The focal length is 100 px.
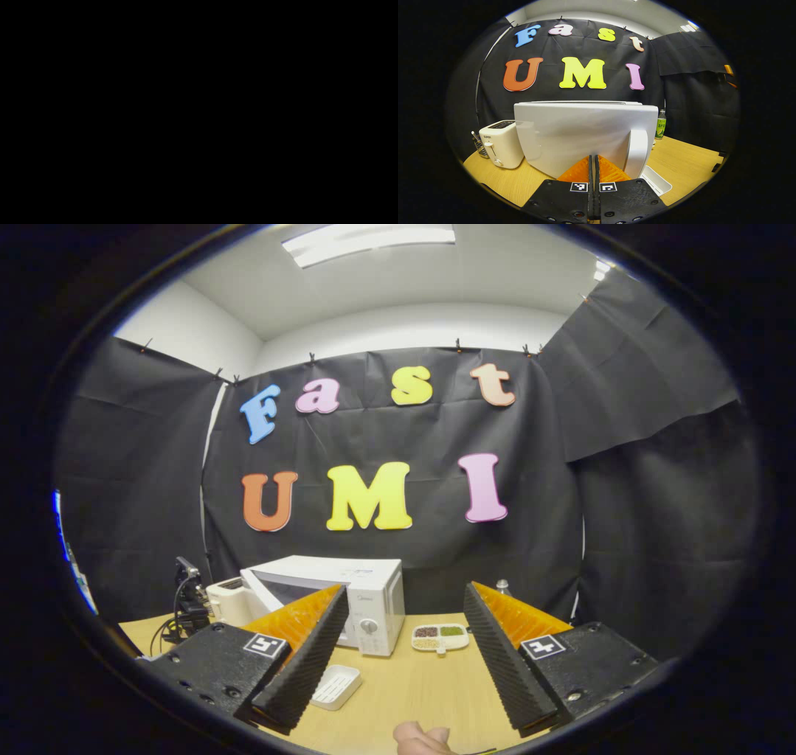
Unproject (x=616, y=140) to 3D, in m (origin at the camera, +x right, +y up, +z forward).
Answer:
(0.029, -0.044, 0.136)

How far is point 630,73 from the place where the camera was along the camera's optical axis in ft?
2.50

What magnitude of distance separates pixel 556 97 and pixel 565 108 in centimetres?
51.5

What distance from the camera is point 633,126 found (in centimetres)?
13.1

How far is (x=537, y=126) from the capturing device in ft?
0.54

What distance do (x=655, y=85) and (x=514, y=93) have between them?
3.944 ft

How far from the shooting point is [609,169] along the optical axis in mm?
101

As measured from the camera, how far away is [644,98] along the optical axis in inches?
31.88

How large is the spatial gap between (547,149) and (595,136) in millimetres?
109

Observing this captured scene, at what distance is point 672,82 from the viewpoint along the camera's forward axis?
802mm

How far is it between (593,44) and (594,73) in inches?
13.46

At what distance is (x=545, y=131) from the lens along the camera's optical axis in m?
0.16

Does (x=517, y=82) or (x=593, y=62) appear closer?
(x=517, y=82)

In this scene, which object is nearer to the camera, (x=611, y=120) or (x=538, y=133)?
(x=611, y=120)

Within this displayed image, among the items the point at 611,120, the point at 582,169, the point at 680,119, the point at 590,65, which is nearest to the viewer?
the point at 582,169

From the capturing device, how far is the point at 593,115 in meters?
0.14

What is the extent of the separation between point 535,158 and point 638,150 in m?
0.24

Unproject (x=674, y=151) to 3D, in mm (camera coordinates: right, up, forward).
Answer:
(377, -211, 337)

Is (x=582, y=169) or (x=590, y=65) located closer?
(x=582, y=169)

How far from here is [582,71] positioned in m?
0.65

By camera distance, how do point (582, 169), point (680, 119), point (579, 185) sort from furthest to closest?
point (680, 119) > point (582, 169) > point (579, 185)

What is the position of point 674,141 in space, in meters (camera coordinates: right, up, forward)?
(0.483, -0.195, 0.444)

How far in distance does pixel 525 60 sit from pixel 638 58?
1.01m
